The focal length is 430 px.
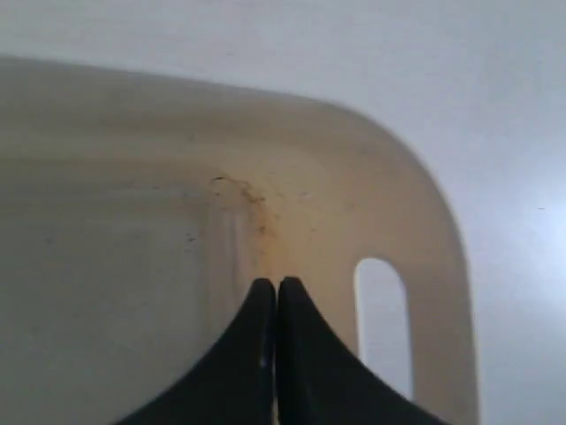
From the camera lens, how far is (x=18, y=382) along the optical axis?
199mm

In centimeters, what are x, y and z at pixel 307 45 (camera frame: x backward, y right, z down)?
(-26.9, 1.6, -9.1)

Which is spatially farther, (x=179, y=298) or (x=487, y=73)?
(x=487, y=73)

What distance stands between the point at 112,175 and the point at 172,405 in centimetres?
17.2

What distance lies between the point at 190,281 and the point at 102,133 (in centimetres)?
8.7

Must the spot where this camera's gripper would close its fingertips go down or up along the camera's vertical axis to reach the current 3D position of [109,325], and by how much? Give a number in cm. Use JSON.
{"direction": "down", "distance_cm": 3.3}

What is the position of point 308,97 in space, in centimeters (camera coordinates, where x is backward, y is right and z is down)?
(-26.8, 1.6, -5.9)

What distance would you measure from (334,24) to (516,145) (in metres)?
0.175

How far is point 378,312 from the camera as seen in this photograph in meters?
0.276

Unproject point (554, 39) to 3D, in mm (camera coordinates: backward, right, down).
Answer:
(-365, 226, -128)

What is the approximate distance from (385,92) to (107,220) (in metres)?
0.190

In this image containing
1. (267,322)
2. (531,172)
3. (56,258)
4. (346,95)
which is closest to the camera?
(267,322)

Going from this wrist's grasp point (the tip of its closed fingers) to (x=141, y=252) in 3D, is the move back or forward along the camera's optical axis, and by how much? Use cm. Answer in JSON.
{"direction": "forward", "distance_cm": 10.2}

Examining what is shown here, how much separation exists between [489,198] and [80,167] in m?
0.277

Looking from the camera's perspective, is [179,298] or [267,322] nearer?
[267,322]

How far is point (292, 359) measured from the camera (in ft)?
0.298

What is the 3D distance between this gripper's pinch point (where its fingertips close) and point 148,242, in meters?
0.124

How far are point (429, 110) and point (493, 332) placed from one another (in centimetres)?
16.8

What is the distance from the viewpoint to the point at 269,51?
0.848ft

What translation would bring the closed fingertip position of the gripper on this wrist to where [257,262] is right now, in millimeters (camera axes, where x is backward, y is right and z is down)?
(-125, -13, 7)

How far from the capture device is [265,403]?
0.215ft

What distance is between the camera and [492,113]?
33.1 centimetres

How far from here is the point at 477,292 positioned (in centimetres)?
31.6

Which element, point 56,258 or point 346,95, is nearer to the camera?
point 56,258

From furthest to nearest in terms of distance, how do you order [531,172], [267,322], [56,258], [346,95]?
[531,172] → [346,95] → [56,258] → [267,322]

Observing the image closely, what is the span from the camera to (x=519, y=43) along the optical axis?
34.7 cm

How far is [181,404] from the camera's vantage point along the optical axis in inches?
2.56
